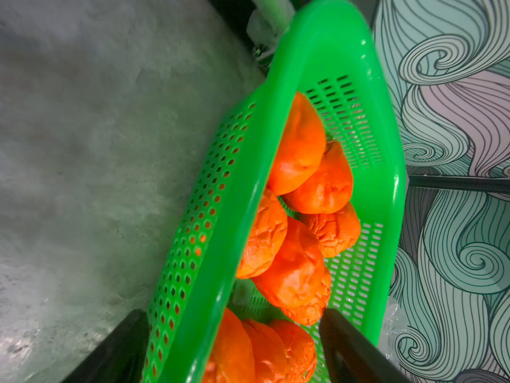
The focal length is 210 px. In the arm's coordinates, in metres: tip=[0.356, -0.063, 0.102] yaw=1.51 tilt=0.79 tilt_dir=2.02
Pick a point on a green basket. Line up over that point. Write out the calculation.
Green basket: at (325, 64)
Spot straight below the gripper: (180, 272)
Offset right in the image ≈ 0.092 m
Offset up in the image ≈ 0.125 m
Image right, in the arm's axes = (cos(yaw), sin(yaw)) = (cos(1.51), sin(1.51)) = (0.061, 0.998)
Image up, in the arm's axes = (-sin(yaw), cos(yaw)) = (-0.998, 0.061)
Move = offset right × image right + offset up × image up = 0.092 × (0.061, 0.998) + 0.125 × (-0.998, 0.061) = (-0.119, 0.099) m
Target = tip + move = (0.356, -0.063) + (-0.119, 0.099) = (0.237, 0.036) m
Length of the move = √((-0.119)² + 0.099²) = 0.155 m
Lined up before moving (within 0.02 m)? 0.155 ≥ 0.02, so no
